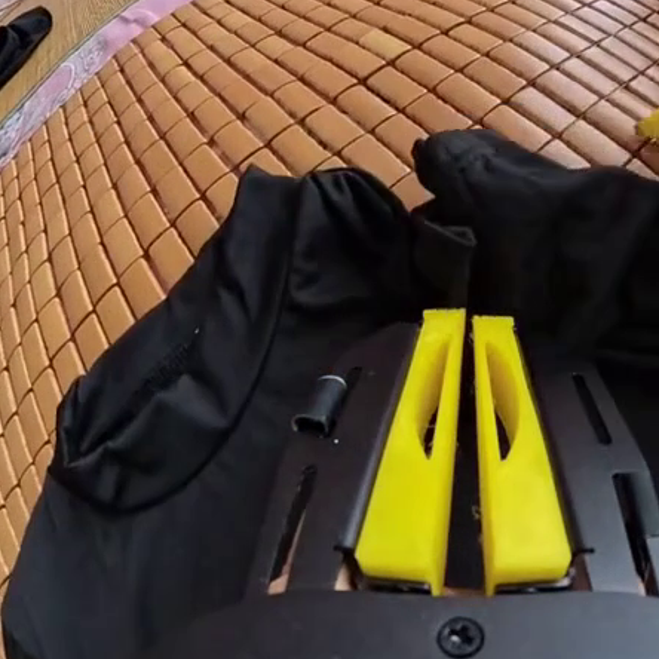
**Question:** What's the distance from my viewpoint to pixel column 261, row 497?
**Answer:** Around 187 millimeters

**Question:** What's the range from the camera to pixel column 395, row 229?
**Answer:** Around 197 millimeters

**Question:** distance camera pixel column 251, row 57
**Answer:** Around 305 millimeters

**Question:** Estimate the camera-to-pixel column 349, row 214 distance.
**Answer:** Around 208 millimeters

